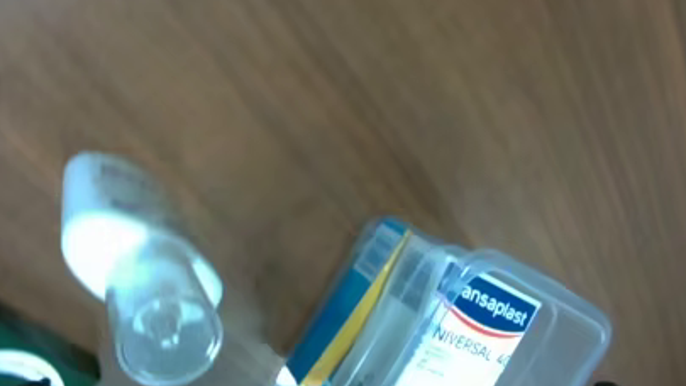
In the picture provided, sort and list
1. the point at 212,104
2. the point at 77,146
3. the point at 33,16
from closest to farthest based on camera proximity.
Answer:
the point at 33,16, the point at 77,146, the point at 212,104

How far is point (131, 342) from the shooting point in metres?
0.153

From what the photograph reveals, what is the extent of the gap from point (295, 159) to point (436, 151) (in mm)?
93

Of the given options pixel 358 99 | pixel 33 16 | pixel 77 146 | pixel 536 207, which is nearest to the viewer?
pixel 33 16

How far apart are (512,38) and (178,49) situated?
20.3 cm

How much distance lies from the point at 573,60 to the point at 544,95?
0.031 metres

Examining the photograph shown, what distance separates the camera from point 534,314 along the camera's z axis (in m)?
0.309

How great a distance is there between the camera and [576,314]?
12.15 inches

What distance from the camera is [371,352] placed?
0.290m

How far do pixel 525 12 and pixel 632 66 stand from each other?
10.8 centimetres

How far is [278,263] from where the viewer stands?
0.318m

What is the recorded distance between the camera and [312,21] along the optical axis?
28.9 centimetres

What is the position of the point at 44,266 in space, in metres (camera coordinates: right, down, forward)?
(-0.146, 0.036, 0.262)

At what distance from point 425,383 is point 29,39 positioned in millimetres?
247

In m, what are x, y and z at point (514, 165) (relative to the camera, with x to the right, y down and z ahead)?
(0.115, -0.018, 0.375)

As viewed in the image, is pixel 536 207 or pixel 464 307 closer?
pixel 464 307

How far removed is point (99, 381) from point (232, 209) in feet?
0.361

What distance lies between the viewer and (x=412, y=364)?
10.68 inches

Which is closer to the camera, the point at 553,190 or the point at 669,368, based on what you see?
the point at 553,190

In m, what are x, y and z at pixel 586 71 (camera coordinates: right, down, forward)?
(0.165, -0.082, 0.381)

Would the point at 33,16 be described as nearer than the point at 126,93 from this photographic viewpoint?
Yes

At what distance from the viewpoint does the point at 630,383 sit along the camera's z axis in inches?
20.16

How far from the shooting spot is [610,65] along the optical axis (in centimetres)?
38.9
